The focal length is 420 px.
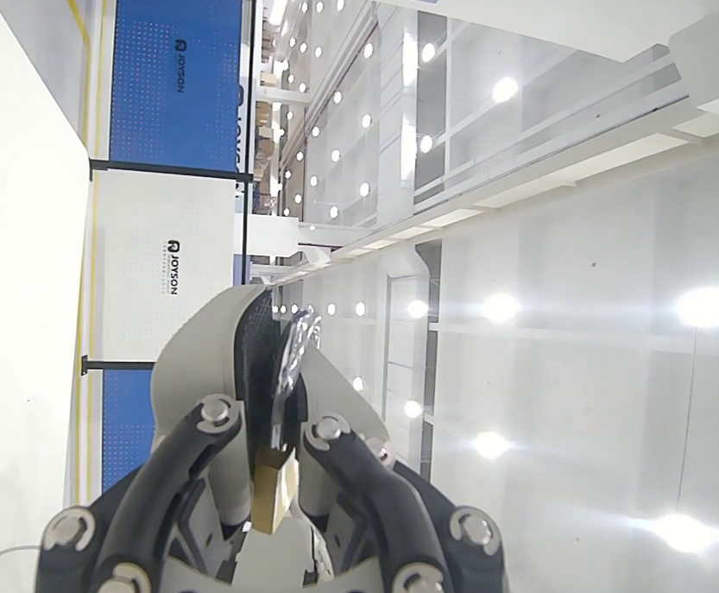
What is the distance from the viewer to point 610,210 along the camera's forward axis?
255.28 inches

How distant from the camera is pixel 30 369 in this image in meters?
0.358

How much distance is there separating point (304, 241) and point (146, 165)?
29.843 ft

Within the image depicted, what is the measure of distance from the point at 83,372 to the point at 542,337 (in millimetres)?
7186

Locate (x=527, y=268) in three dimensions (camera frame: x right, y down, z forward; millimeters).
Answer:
(2906, -482, 7875)

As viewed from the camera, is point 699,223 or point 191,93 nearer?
point 191,93

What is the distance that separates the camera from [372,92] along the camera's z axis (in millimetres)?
10828

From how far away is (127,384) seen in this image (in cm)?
271.3

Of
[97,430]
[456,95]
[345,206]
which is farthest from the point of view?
[345,206]

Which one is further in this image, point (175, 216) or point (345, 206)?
point (345, 206)

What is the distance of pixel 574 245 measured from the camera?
7067mm

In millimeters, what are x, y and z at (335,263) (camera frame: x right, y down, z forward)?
(-732, -977, 12573)

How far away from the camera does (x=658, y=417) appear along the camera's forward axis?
5976 mm

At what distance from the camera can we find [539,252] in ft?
25.084

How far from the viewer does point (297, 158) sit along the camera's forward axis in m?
12.127

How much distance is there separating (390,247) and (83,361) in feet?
30.172

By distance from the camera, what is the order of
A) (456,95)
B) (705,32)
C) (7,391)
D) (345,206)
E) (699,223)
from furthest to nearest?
(345,206) → (456,95) → (699,223) → (705,32) → (7,391)

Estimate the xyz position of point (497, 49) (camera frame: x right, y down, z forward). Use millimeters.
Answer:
(2379, -4296, 7868)

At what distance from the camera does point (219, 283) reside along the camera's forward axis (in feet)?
9.534

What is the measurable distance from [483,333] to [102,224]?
25.065ft

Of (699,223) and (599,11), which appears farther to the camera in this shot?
(699,223)

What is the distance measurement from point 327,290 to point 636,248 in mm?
8337

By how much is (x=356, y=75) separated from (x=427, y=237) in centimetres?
485.0
